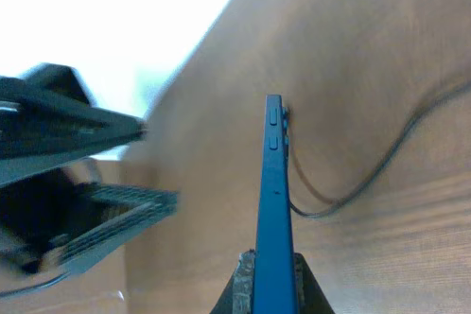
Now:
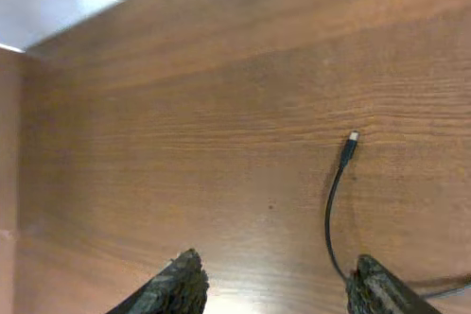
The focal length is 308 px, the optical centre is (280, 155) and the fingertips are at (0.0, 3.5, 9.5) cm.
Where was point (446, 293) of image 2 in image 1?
[360, 191]
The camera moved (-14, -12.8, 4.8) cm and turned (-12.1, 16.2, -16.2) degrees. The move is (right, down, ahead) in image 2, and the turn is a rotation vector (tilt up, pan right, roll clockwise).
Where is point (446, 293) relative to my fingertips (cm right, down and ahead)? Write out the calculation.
Same point in image 1: (360, 191)
Lens distortion: small
With the camera's turn undone = (360, 191) rotated by (12.1, -16.2, 16.2) degrees = (268, 134)
Shift in x = 268 - 446 = -178 px
Pixels from centre = 268 - 280 = -12 px
Depth = (focal length × move right - pixels from centre × move ahead) / shift = (308 × (-14) - (-12) × 4.8) / (-178) = (-4312 - (-57.6)) / (-178) = -4254.4 / (-178) = 23.9 cm
Right of the camera ≈ 13.1 cm
Down from the camera ≈ 10.9 cm
Offset = (right, down, depth) - fingertips = (13.1, 10.9, 23.9) - (0.0, 3.5, 9.5) = (13.1, 7.4, 14.4) cm
Between the fingers? no
